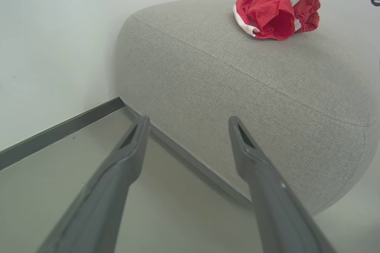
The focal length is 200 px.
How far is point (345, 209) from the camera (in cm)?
51.6
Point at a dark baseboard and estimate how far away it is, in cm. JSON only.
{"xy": [23, 155], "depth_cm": 48.2}
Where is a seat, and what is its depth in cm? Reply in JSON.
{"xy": [251, 94], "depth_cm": 31.0}
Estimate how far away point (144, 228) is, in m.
0.419
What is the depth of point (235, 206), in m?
0.480
